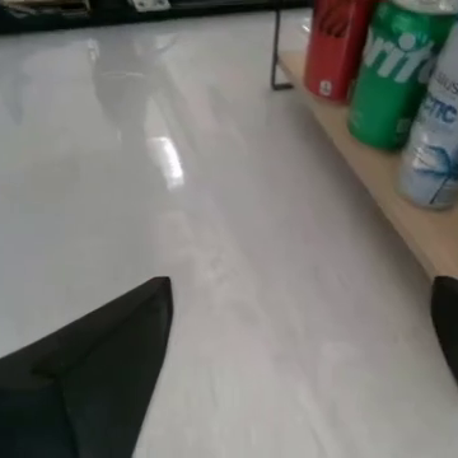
**Question:** Answer false or true: the red can at 340,20 is to the left of the green can at 411,24.
**Answer:** True.

**Question:** Of the red can at 340,20 and the green can at 411,24, how many sit further left in the photo than the green can at 411,24: none or one?
**Answer:** One.

